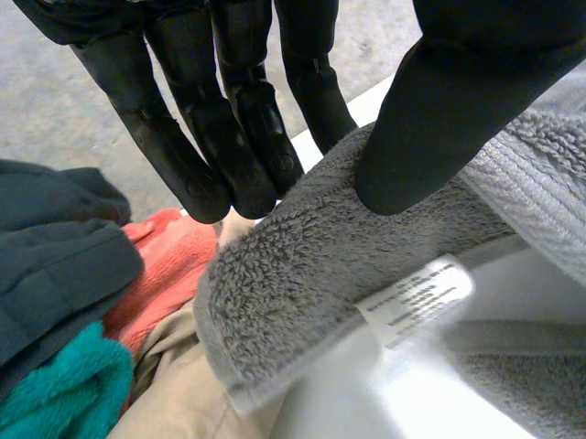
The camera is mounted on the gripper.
Q: between point (5,165) and point (201,424) which is further from camera
Use a full sentence.
A: When point (5,165) and point (201,424) are compared by camera distance, the farther is point (5,165).
Q: Find the depth of point (133,202). Give it in centimeters. Use a full sentence.
A: Relative to the camera, point (133,202) sits at a depth of 59.8 cm.
Q: Estimate the camera's range to point (16,250). Give it in centimeters. Use a full sentence.
A: The camera is separated from point (16,250) by 21.9 cm.
Q: In three-dimensional space, how far apart are point (84,303) and point (5,165)? Give it in centimeters. Use a full sentence.
A: The straight-line distance between point (84,303) and point (5,165) is 20.2 cm.
Q: Judging from the image, how far is point (21,257) from point (16,250)? Give it in centimeters. Use a full sentence.
A: The vector from point (21,257) to point (16,250) has a length of 0.6 cm.
